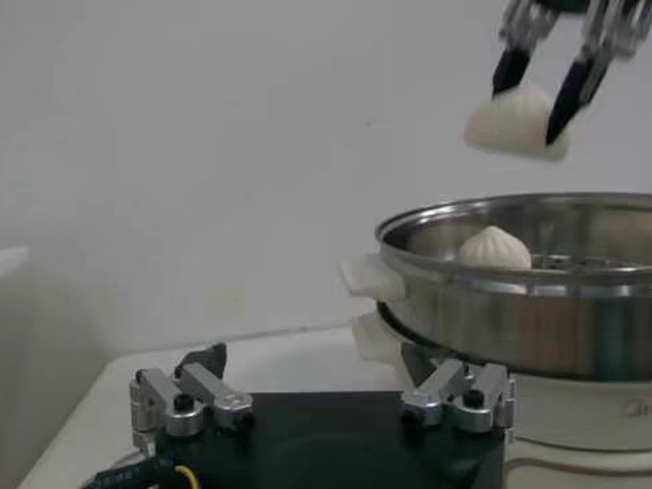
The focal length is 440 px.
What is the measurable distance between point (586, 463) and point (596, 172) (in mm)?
580

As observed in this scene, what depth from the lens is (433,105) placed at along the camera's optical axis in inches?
26.80

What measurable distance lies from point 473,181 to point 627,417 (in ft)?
1.58

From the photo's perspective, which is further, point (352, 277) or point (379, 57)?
point (379, 57)

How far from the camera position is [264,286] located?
2.339ft

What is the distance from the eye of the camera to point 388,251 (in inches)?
14.29

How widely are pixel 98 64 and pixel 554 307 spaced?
0.64 m

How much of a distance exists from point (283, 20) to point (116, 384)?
0.58m

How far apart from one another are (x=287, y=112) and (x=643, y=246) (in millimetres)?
468

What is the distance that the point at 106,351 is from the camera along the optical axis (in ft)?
2.31

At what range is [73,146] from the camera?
2.042 feet

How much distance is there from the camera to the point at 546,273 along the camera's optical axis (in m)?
0.27

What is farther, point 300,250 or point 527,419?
point 300,250

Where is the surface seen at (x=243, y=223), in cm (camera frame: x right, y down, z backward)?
(-13.2, -3.2, -68.4)

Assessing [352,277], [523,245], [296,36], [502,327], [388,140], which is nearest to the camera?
[502,327]

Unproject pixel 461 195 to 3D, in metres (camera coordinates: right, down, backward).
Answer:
(0.216, -0.078, -0.721)

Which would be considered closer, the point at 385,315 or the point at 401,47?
the point at 385,315

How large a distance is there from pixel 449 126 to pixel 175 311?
52.7 cm

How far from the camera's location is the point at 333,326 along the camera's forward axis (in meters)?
0.74

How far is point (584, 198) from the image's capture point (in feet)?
1.64

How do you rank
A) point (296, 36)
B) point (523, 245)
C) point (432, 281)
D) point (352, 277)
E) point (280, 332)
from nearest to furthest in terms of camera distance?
point (432, 281) → point (352, 277) → point (523, 245) → point (296, 36) → point (280, 332)

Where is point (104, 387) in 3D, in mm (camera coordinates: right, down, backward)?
(-319, 205, -599)

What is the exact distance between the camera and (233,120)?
2.115ft
